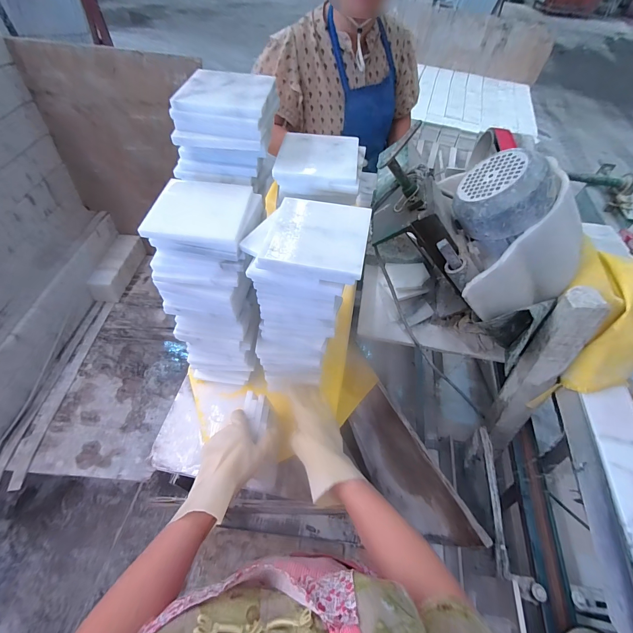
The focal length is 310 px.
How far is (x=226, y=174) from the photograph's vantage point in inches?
15.53

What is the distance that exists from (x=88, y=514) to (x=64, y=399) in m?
0.433

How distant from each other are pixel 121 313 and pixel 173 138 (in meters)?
1.249

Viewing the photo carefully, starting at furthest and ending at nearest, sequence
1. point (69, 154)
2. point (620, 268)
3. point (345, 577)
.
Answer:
point (69, 154)
point (620, 268)
point (345, 577)

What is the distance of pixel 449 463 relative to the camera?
1.046 m

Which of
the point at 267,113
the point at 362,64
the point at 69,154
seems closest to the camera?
the point at 267,113

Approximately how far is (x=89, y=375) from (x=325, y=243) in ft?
4.189

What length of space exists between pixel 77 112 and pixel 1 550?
5.226 ft

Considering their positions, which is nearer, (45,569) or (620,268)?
(620,268)

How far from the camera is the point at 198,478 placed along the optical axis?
1.336 ft

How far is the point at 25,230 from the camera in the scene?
115.3 cm

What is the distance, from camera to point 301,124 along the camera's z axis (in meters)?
0.896

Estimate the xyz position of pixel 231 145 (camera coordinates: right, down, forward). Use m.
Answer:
(-0.098, -0.196, 0.351)

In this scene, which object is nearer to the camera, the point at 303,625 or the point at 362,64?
the point at 303,625

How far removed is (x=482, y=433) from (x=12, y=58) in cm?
192.6

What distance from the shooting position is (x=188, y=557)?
34.5 centimetres

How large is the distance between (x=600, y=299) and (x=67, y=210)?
6.088 feet

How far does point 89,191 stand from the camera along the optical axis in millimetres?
1395

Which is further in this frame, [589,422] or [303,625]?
[589,422]

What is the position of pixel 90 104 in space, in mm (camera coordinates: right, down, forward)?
(-829, -777, 1124)

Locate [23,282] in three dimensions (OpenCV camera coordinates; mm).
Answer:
(-1072, -123, 1120)

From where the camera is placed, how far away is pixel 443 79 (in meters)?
2.125

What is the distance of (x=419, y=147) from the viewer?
6.026 feet
